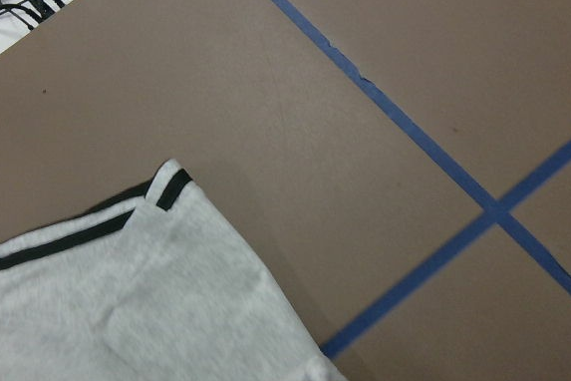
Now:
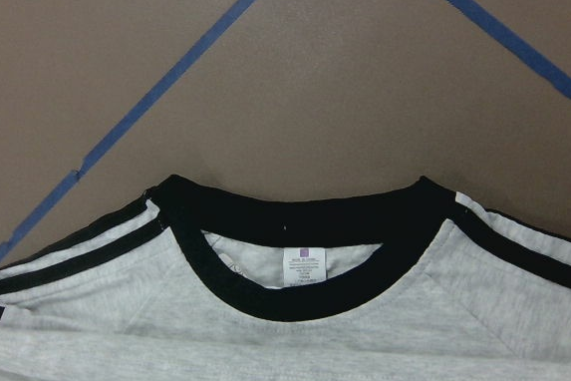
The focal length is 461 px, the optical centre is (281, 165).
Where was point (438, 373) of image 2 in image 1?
out of view
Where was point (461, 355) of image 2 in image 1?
out of view
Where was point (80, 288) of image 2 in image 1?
out of view
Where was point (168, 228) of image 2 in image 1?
out of view
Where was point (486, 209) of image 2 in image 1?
out of view
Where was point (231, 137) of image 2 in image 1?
out of view
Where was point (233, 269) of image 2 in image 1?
out of view
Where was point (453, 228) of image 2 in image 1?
out of view
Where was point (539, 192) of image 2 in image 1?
out of view
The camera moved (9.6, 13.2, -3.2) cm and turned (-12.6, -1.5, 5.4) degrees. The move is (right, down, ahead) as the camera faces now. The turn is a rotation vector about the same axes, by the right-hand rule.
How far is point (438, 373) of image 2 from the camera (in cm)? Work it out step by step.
Match in image 1: out of view, so can't triangulate
Depth ≈ 25.2 cm
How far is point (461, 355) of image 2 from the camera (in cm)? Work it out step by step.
Match in image 1: out of view, so can't triangulate
Depth ≈ 25.0 cm
